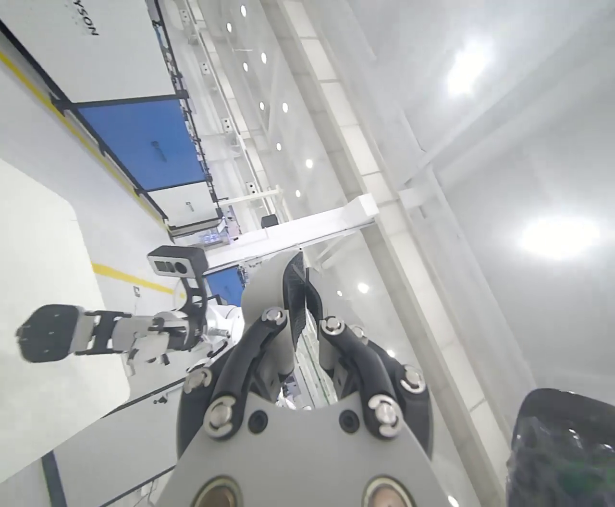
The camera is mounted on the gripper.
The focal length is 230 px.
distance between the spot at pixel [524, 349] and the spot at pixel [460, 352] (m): 0.73
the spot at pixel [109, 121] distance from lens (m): 1.96
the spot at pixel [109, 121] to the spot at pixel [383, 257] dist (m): 3.65
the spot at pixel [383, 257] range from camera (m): 3.49
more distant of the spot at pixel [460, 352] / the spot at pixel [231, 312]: spot at pixel [460, 352]
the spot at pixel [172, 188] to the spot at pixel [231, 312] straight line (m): 3.36
